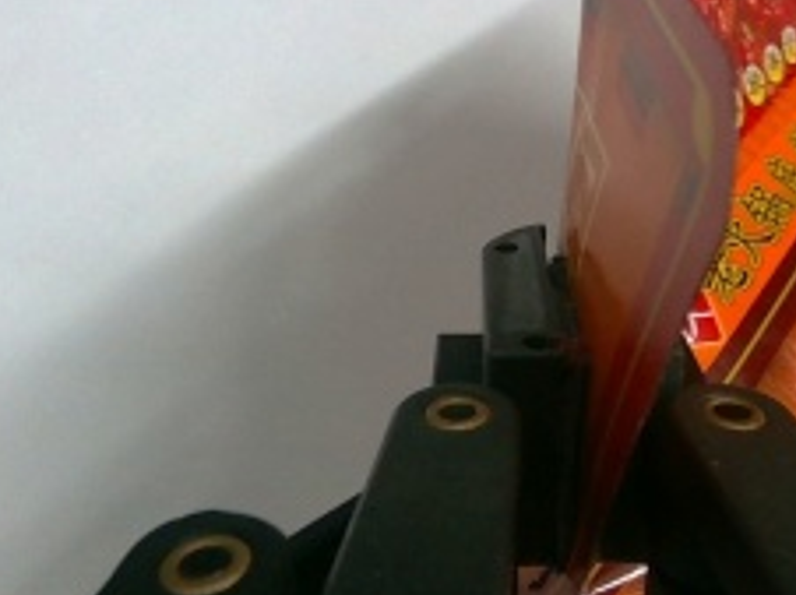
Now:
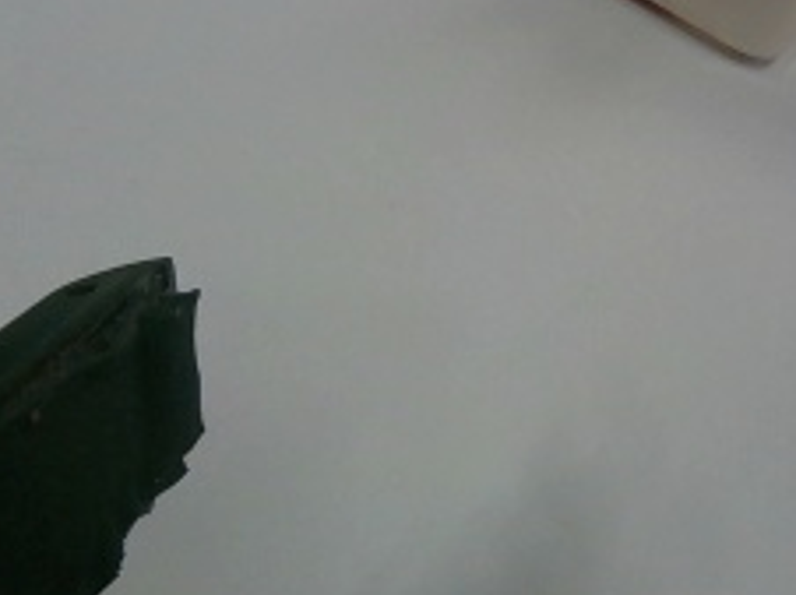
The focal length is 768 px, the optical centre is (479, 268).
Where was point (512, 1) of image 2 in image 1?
hidden
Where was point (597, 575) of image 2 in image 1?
out of view
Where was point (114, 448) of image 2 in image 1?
on the gripper
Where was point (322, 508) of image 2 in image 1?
out of view
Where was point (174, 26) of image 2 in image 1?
[321, 342]
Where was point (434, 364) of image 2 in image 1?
out of view
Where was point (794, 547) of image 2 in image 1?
out of view
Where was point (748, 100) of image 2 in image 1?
out of view
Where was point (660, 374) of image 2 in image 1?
out of view
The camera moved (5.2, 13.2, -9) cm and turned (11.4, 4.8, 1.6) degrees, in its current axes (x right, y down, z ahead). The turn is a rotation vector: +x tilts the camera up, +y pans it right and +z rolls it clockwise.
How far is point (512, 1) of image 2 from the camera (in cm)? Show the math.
In image 1: hidden, so can't triangulate
Estimated depth ≈ 34.5 cm
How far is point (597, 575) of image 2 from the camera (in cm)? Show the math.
In image 1: out of view, so can't triangulate
Estimated depth ≈ 16.0 cm
